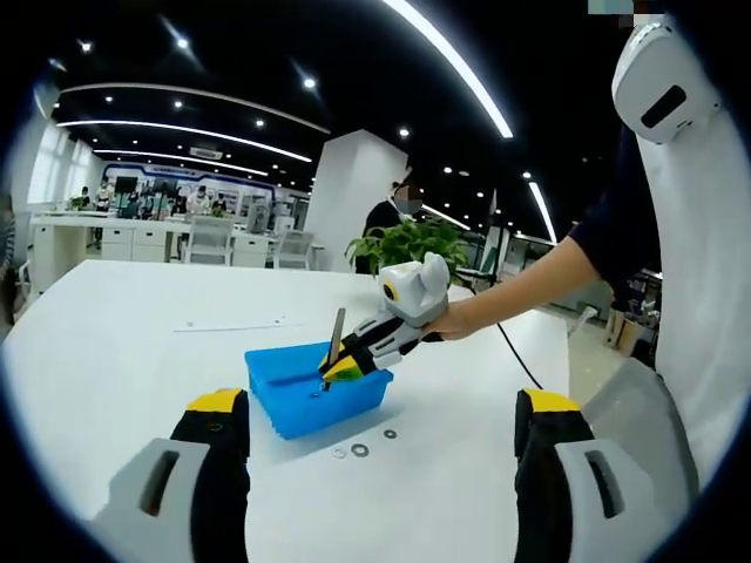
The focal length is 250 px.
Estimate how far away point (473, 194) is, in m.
4.93
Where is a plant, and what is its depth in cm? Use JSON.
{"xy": [405, 243], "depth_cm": 76.8}
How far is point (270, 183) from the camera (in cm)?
559.9
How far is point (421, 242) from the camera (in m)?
0.73
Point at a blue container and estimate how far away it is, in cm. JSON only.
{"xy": [285, 378], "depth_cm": 31.5}
